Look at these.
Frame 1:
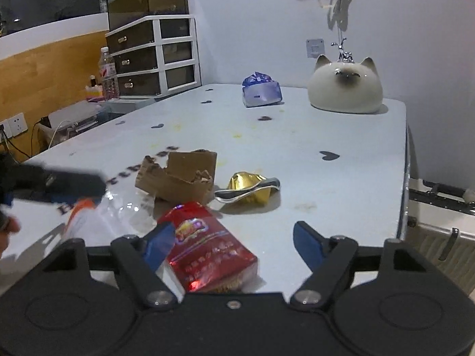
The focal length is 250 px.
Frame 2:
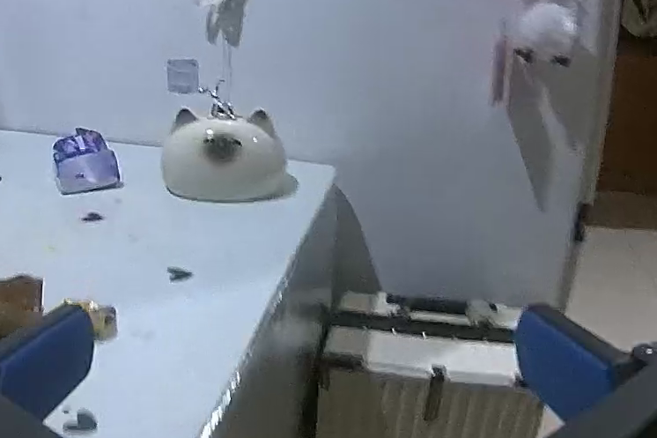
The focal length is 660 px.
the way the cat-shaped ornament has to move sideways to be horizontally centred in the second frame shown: right.
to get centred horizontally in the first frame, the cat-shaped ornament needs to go left.
